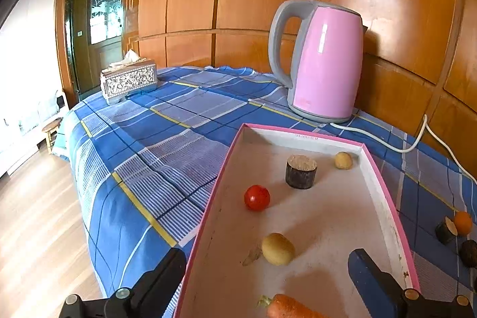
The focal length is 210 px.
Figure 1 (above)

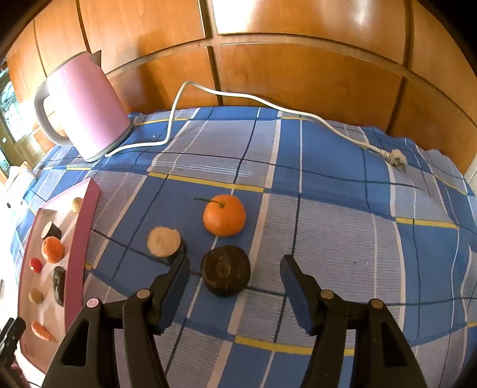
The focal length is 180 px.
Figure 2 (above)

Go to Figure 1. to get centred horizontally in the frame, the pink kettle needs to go left.
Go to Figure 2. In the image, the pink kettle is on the left.
